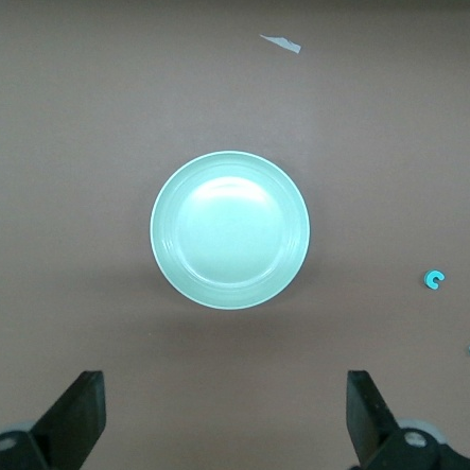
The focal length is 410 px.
Prompt: How far must the jaws travel forward to reach the level of the plate at [229, 220] in cm?
Response: Roughly 36.8 cm.

Prompt: Does the hand's line of travel pass the plate at [229, 220] at a distance of 2 cm or less? True or false?
Response: False.

